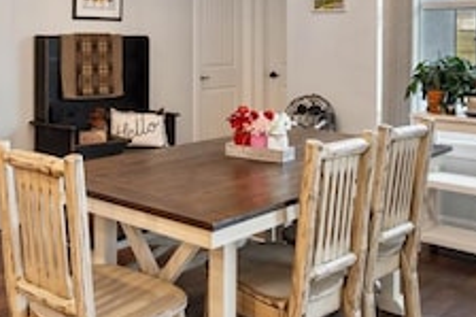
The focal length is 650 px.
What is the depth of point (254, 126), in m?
2.883
